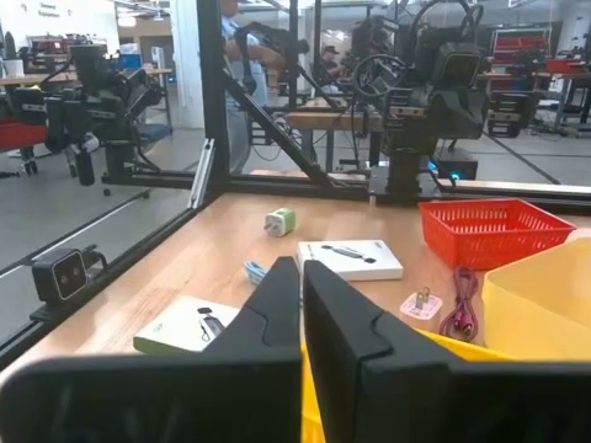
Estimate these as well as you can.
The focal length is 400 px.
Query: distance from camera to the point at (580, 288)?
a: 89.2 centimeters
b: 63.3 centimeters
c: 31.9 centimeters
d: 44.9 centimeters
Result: d
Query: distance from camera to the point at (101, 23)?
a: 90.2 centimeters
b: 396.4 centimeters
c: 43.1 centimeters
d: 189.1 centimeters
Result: b
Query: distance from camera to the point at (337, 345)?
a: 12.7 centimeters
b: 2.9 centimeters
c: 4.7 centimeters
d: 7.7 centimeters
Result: d
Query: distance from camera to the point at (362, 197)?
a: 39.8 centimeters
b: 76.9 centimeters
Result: b
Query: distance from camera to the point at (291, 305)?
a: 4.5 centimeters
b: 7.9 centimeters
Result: b
